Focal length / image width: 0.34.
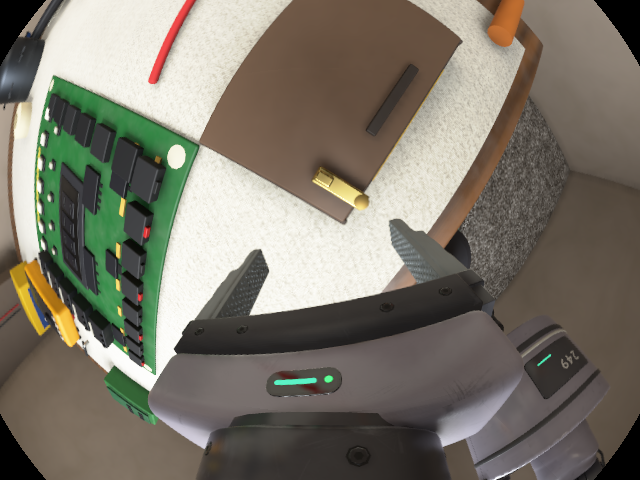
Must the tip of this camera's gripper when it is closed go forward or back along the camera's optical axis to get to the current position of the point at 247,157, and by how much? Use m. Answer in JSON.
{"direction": "forward", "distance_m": 0.028}

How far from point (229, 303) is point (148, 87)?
0.374 metres

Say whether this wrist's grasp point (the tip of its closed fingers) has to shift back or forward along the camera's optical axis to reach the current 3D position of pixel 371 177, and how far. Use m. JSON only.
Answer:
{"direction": "forward", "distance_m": 0.036}

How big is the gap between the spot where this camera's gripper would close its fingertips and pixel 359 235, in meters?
0.122

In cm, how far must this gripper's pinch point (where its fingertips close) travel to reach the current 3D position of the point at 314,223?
11.1

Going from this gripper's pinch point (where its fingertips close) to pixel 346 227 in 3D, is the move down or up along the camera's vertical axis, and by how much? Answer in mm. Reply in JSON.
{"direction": "up", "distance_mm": 23}

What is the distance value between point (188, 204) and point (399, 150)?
0.307 meters

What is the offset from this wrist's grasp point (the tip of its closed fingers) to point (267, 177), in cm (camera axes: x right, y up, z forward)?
(-6.1, 7.3, 3.7)

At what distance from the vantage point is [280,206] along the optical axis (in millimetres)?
285

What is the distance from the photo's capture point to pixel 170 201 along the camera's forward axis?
27.5 centimetres

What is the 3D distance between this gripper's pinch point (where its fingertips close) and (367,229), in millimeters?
125

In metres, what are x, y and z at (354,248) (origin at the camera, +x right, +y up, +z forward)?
(0.048, -0.012, 0.304)

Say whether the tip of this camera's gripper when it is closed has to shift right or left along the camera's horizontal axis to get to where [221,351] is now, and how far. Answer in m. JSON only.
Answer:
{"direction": "left", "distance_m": 0.038}

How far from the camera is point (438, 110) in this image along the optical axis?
0.754 feet

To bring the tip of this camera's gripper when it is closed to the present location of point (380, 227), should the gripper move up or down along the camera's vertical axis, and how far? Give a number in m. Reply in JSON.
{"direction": "up", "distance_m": 0.023}

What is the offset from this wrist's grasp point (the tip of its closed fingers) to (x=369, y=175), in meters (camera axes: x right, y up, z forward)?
(0.047, 0.074, 0.035)

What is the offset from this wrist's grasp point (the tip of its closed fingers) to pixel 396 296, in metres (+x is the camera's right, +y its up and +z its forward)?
(0.020, -0.013, -0.117)

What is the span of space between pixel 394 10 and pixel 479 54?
16.6cm

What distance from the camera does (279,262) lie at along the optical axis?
1.032ft

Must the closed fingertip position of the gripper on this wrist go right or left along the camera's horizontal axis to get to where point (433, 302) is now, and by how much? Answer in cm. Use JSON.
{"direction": "right", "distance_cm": 3.0}
